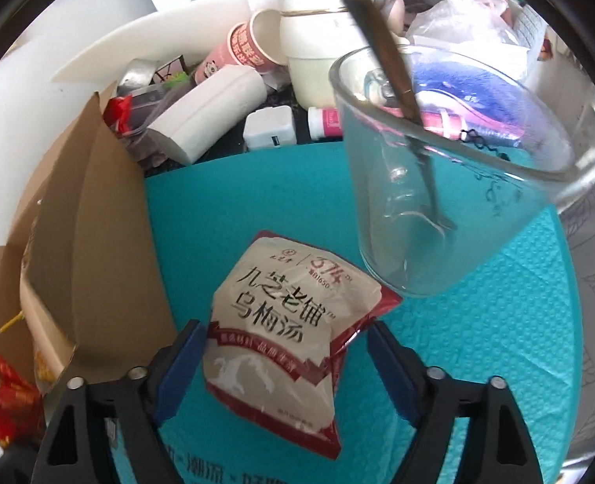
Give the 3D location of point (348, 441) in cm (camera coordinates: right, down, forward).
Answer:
(2.9, 10.4, 9.4)

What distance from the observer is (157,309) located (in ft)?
0.438

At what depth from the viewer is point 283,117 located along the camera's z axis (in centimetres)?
20.4

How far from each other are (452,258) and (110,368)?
0.515ft

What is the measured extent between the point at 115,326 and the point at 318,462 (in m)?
0.127

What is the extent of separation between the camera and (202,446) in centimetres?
10.1

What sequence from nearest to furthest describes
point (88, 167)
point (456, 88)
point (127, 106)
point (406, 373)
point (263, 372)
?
1. point (406, 373)
2. point (263, 372)
3. point (88, 167)
4. point (456, 88)
5. point (127, 106)

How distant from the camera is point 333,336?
0.330ft

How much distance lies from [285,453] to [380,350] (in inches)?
3.20

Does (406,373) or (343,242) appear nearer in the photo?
(406,373)

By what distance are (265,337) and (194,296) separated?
0.077 m

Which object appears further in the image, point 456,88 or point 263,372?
point 456,88

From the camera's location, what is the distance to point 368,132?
0.182ft

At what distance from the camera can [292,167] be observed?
187 mm

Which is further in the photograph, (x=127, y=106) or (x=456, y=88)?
(x=127, y=106)

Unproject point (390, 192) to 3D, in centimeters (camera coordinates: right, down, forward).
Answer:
(2.9, -1.6, 7.0)

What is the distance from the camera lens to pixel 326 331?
0.101m

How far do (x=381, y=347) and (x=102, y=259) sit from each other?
0.148 metres

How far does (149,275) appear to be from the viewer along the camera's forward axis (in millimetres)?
146

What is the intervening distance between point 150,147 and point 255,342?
0.858 feet

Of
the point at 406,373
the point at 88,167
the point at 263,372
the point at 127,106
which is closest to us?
the point at 406,373

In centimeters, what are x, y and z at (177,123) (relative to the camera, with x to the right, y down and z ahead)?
(-11.7, -12.1, 19.8)

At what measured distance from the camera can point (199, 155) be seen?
0.737 feet
